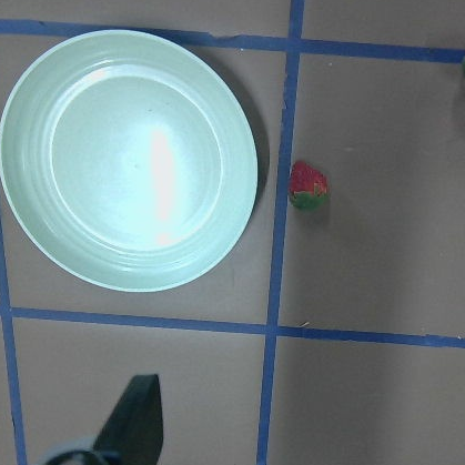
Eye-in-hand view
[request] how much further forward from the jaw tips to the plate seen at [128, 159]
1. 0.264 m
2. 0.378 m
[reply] 1.
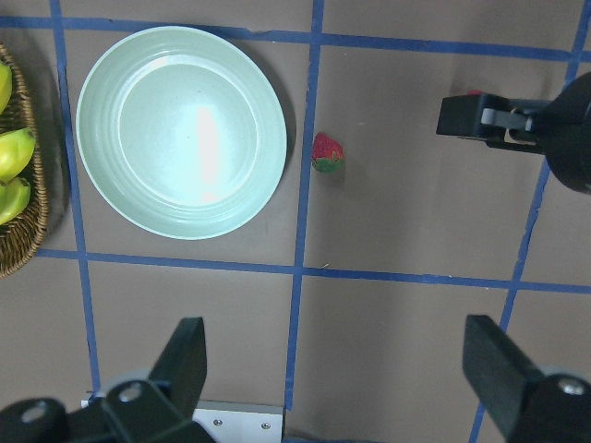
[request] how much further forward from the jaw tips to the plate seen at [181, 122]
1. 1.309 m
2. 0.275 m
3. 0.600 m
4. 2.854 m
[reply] 2.
